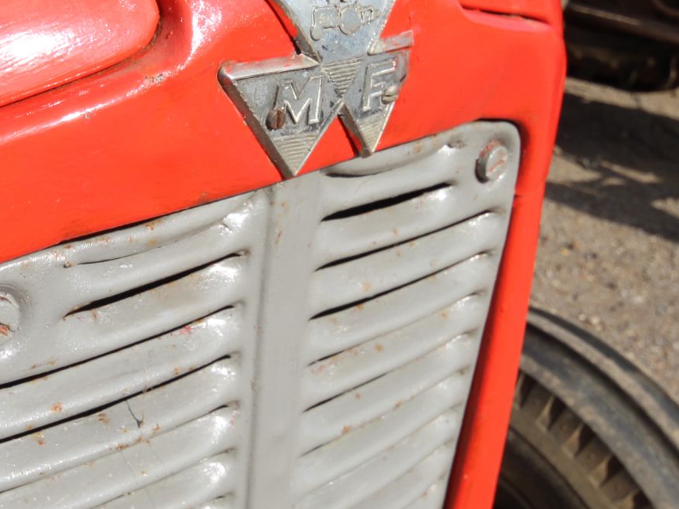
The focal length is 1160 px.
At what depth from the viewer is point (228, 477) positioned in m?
1.06

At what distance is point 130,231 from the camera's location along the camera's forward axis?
0.87 m

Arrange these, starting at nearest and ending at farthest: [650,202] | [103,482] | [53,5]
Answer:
[53,5] < [103,482] < [650,202]

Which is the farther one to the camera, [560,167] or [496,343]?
[560,167]

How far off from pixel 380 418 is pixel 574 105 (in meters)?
4.20

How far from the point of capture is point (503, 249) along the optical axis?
1261 millimetres

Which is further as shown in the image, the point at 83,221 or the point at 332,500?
the point at 332,500

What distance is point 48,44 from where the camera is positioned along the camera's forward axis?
0.77 metres

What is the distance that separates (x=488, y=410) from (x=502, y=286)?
6.3 inches

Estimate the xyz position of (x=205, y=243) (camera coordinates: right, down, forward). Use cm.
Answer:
(-11, -1, 92)

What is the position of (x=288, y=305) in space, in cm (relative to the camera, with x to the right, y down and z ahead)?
(-4, 4, 101)

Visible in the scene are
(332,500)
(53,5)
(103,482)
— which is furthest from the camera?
(332,500)

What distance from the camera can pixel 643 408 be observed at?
5.13 ft

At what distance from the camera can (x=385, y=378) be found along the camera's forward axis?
118cm

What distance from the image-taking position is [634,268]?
12.0 ft

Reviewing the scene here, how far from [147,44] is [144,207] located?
4.9 inches

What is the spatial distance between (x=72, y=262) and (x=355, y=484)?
481mm

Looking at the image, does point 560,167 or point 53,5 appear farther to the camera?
point 560,167

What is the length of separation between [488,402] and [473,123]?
381 millimetres

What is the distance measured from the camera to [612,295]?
348cm

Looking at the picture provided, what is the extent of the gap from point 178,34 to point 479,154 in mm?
413

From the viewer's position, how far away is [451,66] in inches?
40.6

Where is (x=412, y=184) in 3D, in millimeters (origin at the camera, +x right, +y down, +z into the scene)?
(65, -64, 1071)
